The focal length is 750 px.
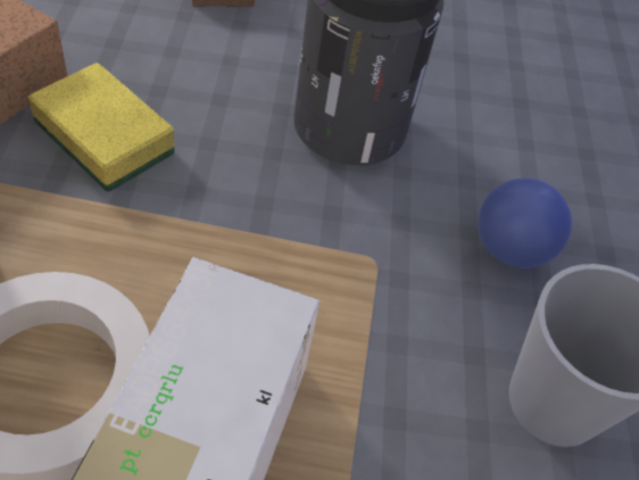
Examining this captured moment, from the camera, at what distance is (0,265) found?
44.6cm

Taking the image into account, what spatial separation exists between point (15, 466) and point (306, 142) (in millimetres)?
278

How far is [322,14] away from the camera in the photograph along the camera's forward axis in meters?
0.44

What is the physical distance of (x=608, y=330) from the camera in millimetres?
415

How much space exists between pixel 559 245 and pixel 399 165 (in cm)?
12.9

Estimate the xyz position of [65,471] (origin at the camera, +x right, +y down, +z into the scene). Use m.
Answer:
(-0.122, 0.111, 0.364)

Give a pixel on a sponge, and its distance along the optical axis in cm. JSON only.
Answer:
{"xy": [102, 125], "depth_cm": 49.0}

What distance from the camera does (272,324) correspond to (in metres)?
0.36

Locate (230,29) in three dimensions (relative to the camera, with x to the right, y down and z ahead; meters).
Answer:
(-0.073, -0.172, 0.605)

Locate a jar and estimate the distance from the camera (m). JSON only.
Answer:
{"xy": [366, 44], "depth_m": 0.439}

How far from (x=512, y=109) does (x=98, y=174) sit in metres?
0.32

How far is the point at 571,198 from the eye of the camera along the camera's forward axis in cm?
53.3

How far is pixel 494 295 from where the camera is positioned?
0.47m

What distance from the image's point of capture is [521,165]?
0.55m

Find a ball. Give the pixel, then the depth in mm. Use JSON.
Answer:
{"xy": [524, 223], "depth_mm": 449}

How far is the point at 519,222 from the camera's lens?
0.45m
